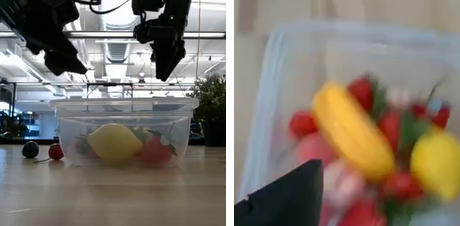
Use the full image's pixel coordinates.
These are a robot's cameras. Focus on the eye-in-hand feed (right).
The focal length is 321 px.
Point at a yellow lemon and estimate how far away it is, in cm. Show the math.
Position in the image: (439, 163)
Endpoints: (425, 189), (455, 137)
Apparent span = sqrt((455 - 425)^2 + (189 - 137)^2) = 60 px
True span: about 4.6 cm
Depth = focal length * true span / apparent span = 321 * 4.6 / 60 = 24.6 cm
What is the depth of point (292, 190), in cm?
8.0
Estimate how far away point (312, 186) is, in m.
0.090
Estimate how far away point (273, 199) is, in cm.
7.4
